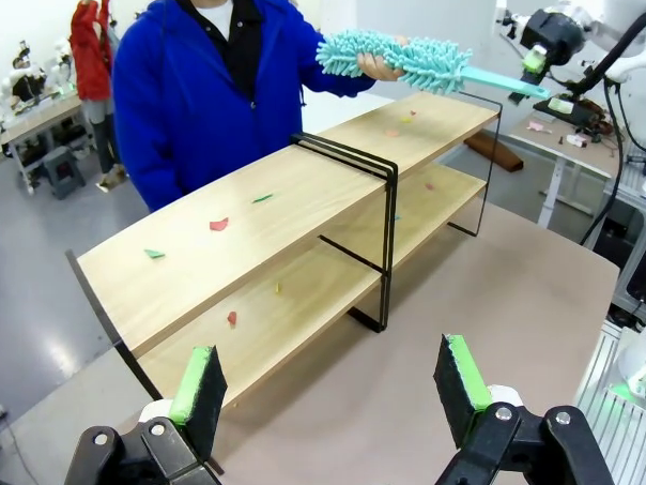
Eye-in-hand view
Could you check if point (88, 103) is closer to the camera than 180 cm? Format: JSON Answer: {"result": false}
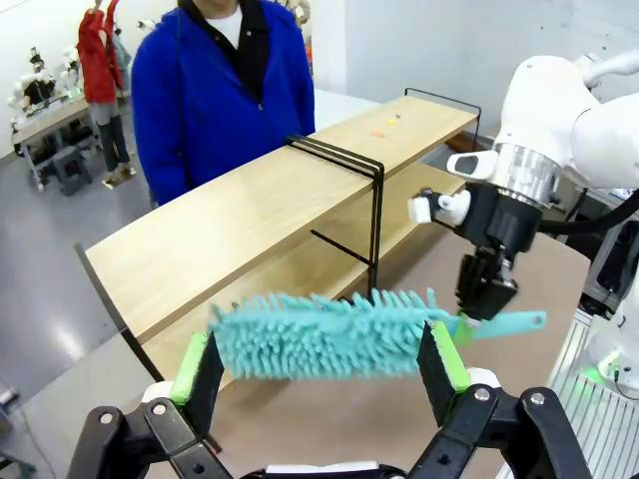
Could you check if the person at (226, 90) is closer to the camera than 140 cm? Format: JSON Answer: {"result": true}
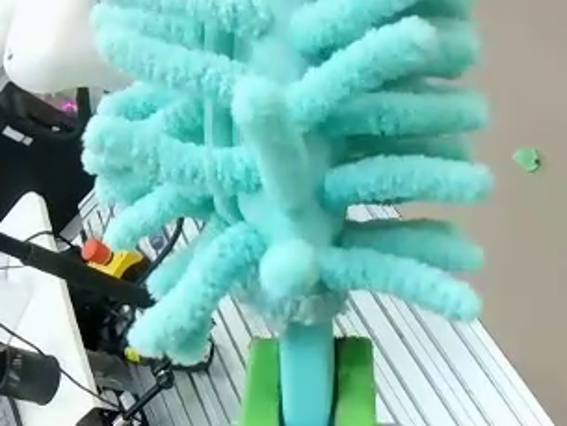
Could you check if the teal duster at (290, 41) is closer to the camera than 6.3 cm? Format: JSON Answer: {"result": false}
